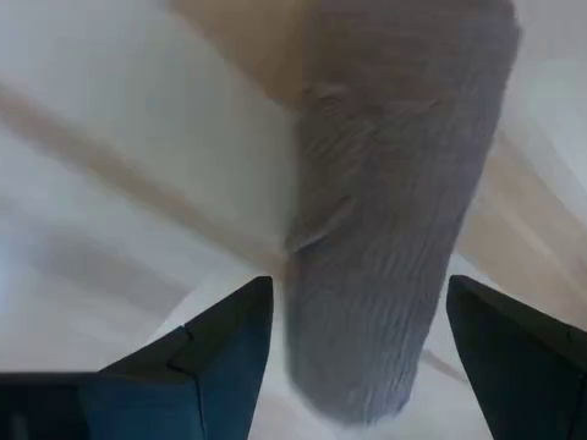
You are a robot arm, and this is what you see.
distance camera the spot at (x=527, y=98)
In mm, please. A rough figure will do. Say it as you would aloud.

one hundred nine millimetres

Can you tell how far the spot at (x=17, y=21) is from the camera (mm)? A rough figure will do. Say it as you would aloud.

eighty-eight millimetres

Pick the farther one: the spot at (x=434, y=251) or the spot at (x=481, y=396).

the spot at (x=434, y=251)

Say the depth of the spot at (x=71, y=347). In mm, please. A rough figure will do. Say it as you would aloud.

one hundred thirty-eight millimetres

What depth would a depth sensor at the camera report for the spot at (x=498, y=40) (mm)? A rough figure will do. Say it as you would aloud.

ninety-nine millimetres

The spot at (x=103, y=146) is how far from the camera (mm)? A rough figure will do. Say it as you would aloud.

one hundred four millimetres

